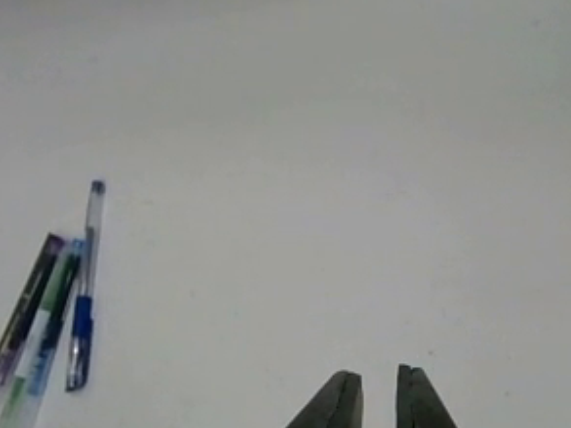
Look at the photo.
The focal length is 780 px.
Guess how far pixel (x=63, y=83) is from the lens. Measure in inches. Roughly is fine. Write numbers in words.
twenty-five inches
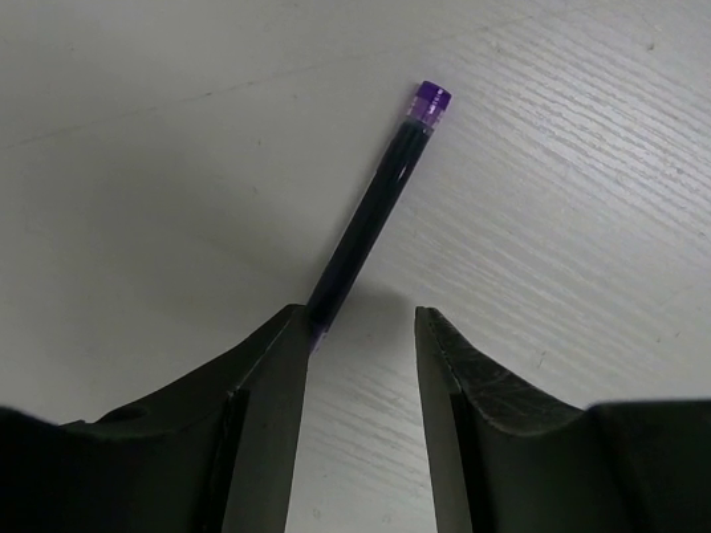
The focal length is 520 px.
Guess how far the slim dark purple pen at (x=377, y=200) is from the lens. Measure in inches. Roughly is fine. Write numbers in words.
six inches
